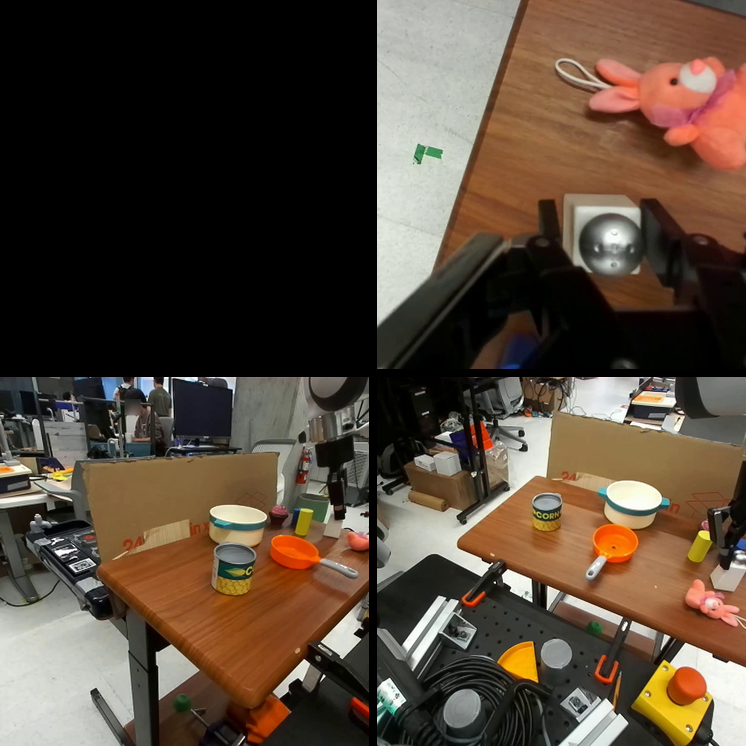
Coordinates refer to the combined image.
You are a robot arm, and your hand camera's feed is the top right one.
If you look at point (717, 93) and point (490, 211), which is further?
point (490, 211)

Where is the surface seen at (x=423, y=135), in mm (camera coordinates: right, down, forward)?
(-373, -132, 985)

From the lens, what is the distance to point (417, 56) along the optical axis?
0.99 m

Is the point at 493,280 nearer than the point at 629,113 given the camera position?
Yes

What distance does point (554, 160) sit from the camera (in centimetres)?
22.5

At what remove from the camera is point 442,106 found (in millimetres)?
986

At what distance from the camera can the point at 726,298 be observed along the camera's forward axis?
0.09m

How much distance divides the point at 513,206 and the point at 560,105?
2.64 inches

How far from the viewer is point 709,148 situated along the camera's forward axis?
0.637ft

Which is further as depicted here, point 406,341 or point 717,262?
point 717,262

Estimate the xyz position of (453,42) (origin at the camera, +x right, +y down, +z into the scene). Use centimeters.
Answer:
(-29.1, -38.1, 98.9)

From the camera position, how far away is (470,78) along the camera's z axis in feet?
3.23

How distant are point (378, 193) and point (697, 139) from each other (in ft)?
3.17

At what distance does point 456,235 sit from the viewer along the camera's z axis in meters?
0.23

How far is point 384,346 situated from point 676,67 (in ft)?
0.60

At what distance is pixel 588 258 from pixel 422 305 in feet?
0.25

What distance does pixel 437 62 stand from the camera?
38.92 inches
